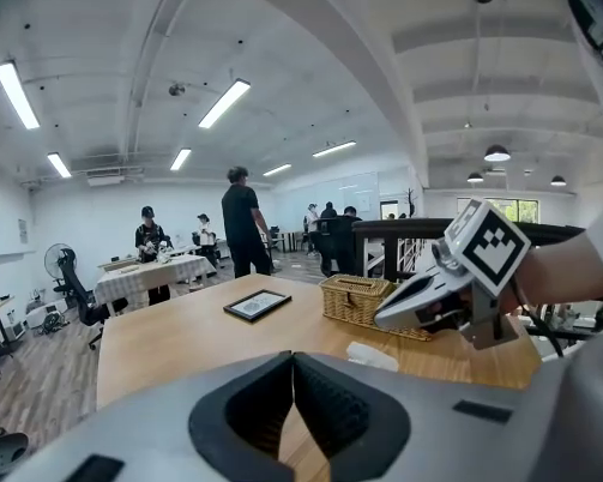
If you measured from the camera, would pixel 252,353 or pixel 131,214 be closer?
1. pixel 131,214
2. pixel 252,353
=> 2.
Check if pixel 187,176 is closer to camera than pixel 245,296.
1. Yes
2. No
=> 2.
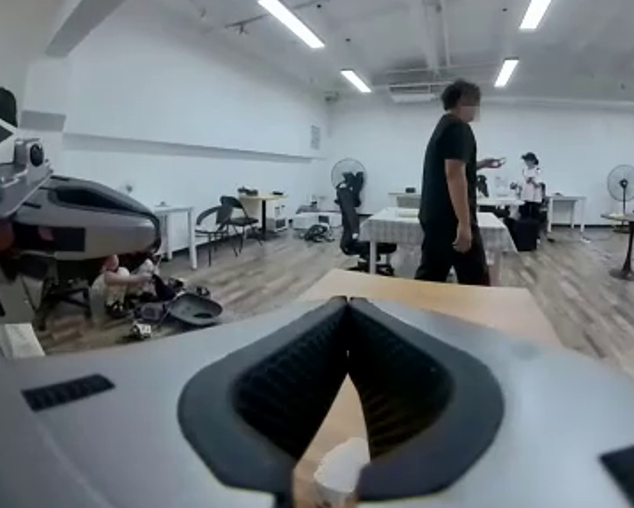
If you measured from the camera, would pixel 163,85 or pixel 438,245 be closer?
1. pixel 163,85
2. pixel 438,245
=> 2.
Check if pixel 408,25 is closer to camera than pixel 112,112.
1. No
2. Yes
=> 1.
